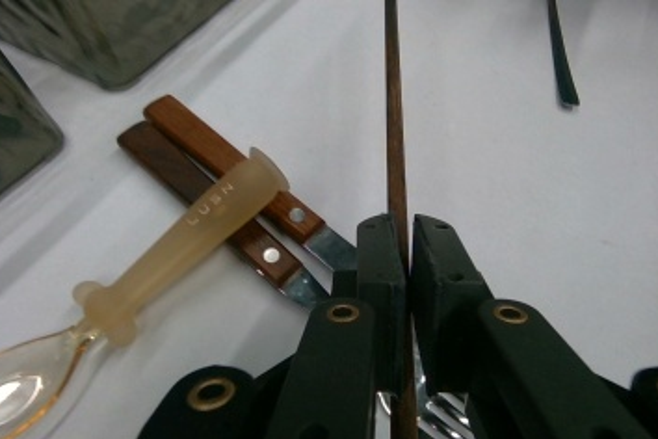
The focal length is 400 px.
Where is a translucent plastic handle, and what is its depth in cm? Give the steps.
Position in the image: (246, 188)
Edges: (91, 326), (265, 156)
Apparent size = sqrt((265 - 91)^2 + (326 - 156)^2) = 243 px
Physical size: about 7.8 cm
Distance = focal length * physical size / apparent size = 400 * 7.8 / 243 = 12.8 cm
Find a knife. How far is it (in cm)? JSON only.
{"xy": [184, 127], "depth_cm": 16.8}
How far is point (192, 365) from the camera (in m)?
0.135
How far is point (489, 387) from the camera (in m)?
0.067
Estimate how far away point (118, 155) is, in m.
0.174
